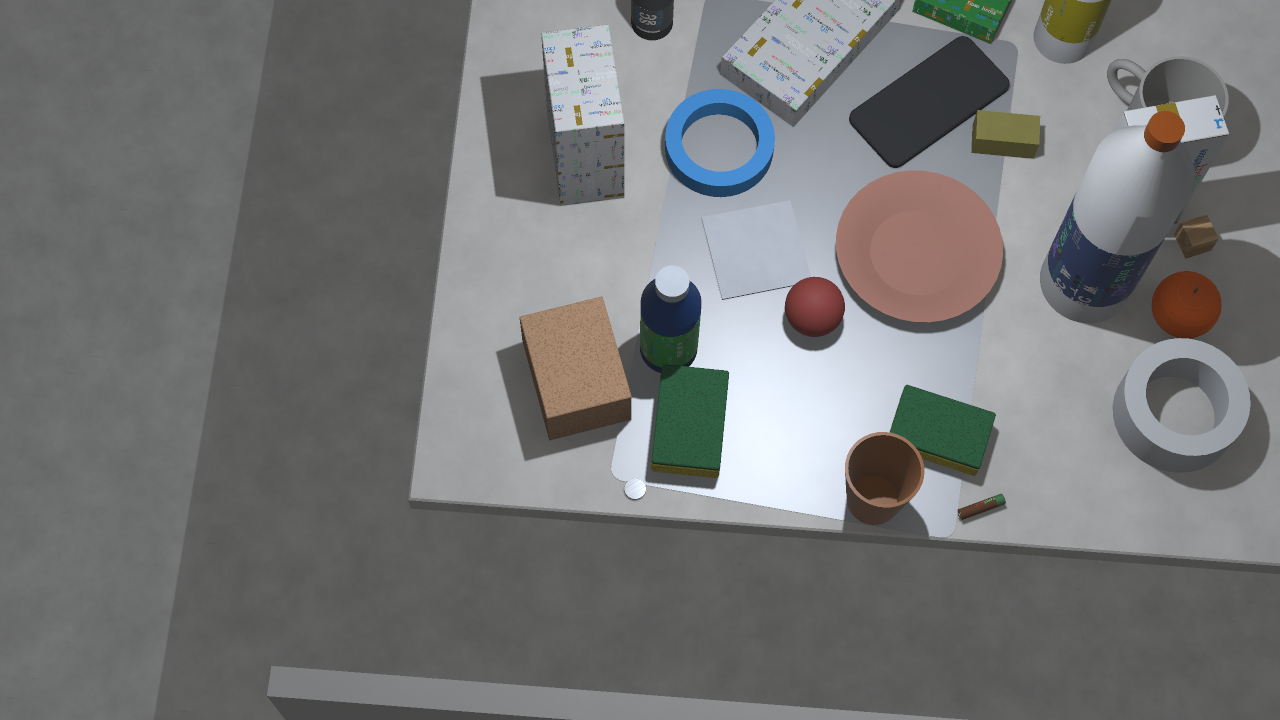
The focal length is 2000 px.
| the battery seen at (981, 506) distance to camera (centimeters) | 183 |
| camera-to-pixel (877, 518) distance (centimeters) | 180 |
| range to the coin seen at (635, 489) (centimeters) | 184 |
